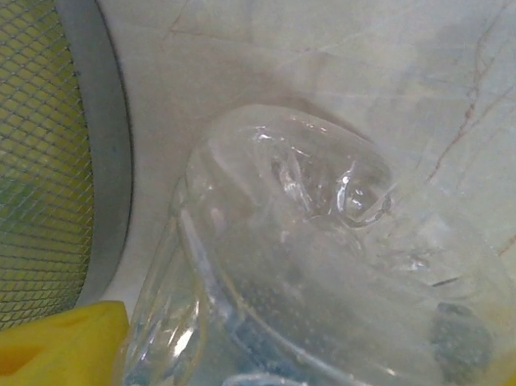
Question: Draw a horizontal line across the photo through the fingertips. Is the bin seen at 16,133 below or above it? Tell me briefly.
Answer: The bin seen at 16,133 appears above the fingertips in the photo.

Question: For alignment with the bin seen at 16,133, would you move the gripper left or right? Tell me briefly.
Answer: My answer: left.

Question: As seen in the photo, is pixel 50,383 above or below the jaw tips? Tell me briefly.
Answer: Pixel 50,383 appears below the jaw tips in the photo.

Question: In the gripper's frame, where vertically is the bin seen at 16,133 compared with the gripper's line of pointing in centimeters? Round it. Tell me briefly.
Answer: Target offset 4 cm up.

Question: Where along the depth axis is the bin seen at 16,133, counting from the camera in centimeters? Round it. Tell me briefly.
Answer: Roughly 10 cm from the viewpoint.

